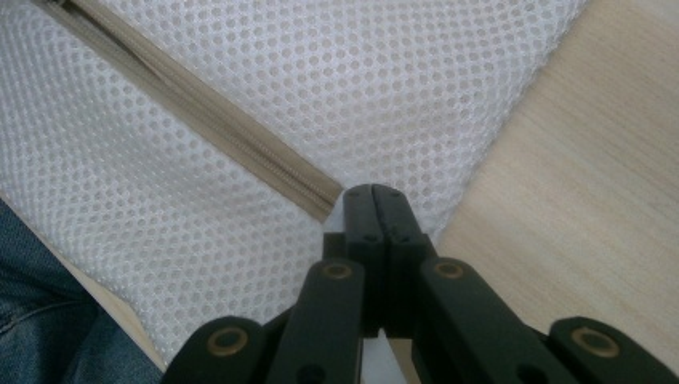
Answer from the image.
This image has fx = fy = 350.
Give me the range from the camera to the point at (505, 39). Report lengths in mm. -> 112
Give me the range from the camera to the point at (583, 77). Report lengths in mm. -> 111
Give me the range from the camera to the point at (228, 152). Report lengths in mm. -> 105
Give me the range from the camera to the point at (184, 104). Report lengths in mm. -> 109
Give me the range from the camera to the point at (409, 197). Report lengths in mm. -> 99
